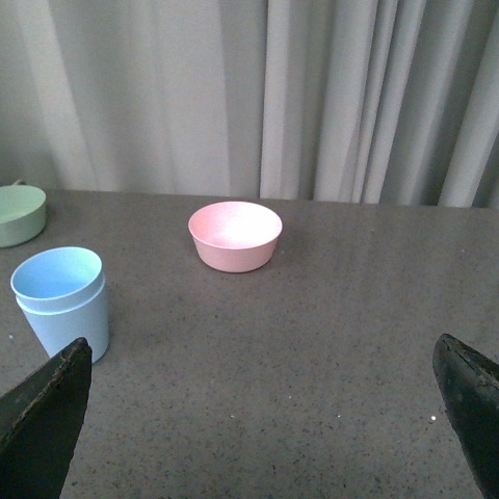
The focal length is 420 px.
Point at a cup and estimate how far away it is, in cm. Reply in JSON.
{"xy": [58, 285], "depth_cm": 40.9}
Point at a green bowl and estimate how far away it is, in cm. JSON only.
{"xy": [12, 220], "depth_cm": 55.6}
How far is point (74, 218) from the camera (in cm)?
64.5
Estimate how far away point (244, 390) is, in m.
0.38
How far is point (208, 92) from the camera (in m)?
0.61
